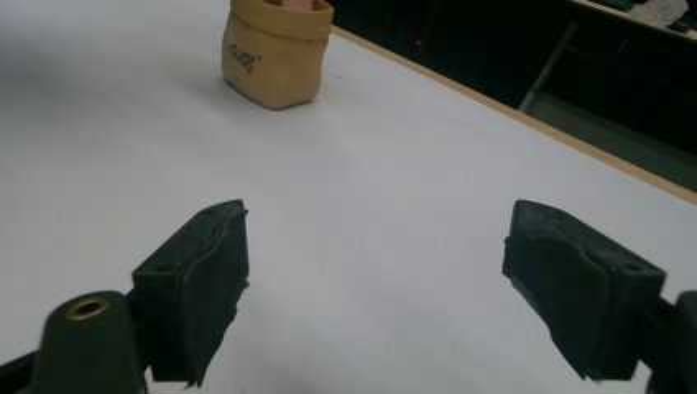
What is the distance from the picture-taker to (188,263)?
0.067 meters

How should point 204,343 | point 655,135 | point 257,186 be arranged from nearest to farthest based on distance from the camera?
1. point 204,343
2. point 257,186
3. point 655,135

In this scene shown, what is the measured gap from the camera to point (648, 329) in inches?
2.43

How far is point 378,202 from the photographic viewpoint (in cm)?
22.7

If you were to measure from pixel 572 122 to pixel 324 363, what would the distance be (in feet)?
5.657

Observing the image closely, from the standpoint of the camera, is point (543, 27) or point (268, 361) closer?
point (268, 361)

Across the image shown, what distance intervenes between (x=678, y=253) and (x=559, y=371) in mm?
179

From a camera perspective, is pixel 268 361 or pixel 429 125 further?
pixel 429 125

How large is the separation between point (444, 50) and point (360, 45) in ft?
4.557

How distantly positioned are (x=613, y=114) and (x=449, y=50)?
0.751 meters

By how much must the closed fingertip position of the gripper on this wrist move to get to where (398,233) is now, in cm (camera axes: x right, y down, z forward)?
(2.1, 1.5, 9.6)

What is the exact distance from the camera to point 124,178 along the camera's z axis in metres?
0.193

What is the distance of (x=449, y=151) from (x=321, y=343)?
0.685 feet

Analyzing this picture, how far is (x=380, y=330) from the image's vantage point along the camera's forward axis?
157 mm

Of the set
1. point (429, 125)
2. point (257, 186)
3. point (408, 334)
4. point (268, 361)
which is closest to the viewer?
point (268, 361)

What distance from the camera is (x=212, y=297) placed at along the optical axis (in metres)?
0.074

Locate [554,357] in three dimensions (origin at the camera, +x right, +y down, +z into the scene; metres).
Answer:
(0.097, 0.076, 0.167)

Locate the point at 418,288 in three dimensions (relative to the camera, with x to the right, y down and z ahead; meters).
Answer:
(0.036, 0.046, 0.181)

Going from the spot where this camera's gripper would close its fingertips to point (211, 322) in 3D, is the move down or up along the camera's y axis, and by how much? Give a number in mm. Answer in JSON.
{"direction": "down", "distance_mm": 20}

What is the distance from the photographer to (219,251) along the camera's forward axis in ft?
0.252

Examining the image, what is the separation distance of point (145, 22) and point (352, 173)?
29.8 cm

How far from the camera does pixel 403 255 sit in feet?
0.644

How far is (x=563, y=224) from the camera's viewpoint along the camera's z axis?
3.12 inches

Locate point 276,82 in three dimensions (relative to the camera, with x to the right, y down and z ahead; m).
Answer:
(-0.054, -0.087, 0.271)

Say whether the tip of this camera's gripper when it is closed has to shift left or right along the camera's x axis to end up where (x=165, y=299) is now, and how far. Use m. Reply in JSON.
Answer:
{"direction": "left", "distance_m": 0.041}

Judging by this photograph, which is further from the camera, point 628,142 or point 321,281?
point 628,142

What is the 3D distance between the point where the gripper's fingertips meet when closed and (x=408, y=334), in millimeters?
74
